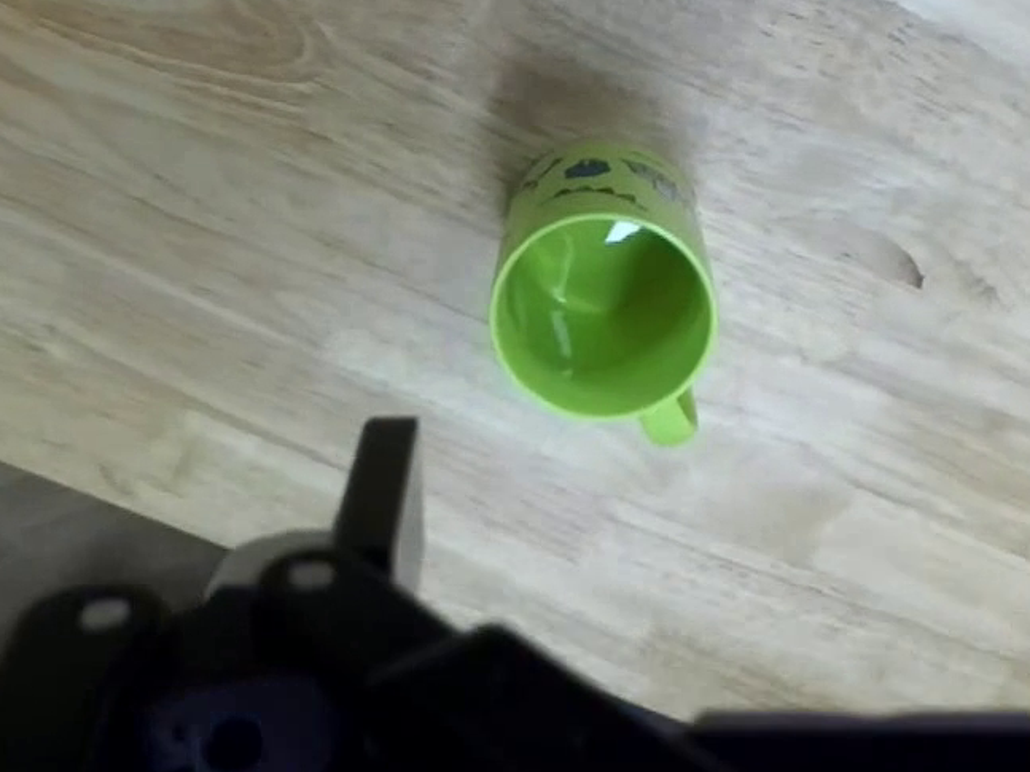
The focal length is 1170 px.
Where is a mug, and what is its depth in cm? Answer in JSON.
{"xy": [604, 282], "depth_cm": 52.1}
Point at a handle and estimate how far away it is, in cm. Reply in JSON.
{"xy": [667, 417], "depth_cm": 46.7}
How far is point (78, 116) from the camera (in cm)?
50.9
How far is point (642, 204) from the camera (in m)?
0.42
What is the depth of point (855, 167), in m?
0.50
